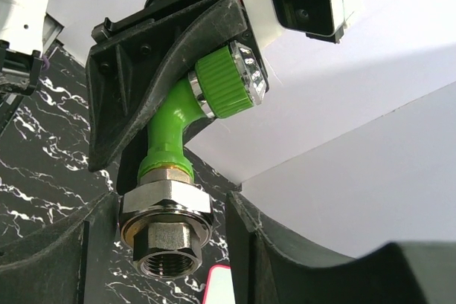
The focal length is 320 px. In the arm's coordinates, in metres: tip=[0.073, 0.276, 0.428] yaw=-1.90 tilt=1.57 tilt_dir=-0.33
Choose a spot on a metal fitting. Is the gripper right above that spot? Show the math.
Metal fitting: pixel (165, 221)
Where the gripper would land: (169, 197)
Error right in the image: about -0.010 m
Error up in the image: about -0.019 m
Image right, in the arm's axes = (cos(yaw), sin(yaw)) = (cos(-1.90), sin(-1.90)) = (-0.323, -0.946)
Image up, in the arm's axes = (-sin(yaw), cos(yaw)) = (0.946, -0.323)
Move = error right * image right + error up * image up = -0.010 * (-0.323, -0.946) + (-0.019) * (0.946, -0.323) = (-0.015, 0.016) m
New position = tip + move = (0.073, 0.276) + (-0.015, 0.016) = (0.058, 0.292) m
Distance to move = sqrt((-0.015)^2 + 0.016^2) = 0.022 m
Lined up (within 0.02 m)? 0.022 >= 0.02, so no
